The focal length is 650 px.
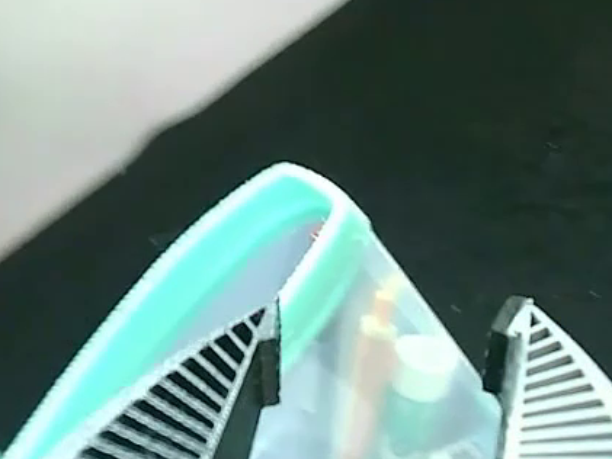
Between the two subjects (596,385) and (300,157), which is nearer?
(596,385)

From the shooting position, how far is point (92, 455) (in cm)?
9.3

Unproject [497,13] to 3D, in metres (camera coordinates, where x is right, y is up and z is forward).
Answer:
(0.138, 0.155, 0.465)

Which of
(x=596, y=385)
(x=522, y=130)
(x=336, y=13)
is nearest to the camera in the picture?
(x=596, y=385)

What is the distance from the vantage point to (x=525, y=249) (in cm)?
36.0

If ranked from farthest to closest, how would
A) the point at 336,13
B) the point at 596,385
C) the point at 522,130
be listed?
1. the point at 336,13
2. the point at 522,130
3. the point at 596,385

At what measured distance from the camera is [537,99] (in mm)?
409

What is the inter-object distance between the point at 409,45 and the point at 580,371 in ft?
1.398

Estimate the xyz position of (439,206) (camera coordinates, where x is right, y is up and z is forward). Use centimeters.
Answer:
(8.3, 1.4, 40.4)

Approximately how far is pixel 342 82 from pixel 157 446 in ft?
1.469

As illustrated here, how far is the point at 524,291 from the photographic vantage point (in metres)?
0.347

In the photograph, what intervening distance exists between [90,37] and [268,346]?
1.705 feet

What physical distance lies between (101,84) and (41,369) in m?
0.253

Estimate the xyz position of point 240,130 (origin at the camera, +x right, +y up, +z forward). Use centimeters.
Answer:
(-5.5, 8.4, 55.5)

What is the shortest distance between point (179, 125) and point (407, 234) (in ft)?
0.933

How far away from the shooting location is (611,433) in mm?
90

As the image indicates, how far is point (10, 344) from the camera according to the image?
22.58 inches

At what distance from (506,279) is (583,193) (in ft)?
0.213

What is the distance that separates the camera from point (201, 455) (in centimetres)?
9.6

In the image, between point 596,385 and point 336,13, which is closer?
point 596,385

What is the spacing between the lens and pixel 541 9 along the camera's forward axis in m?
0.447

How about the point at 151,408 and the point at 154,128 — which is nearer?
the point at 151,408

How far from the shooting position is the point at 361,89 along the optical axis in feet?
1.640
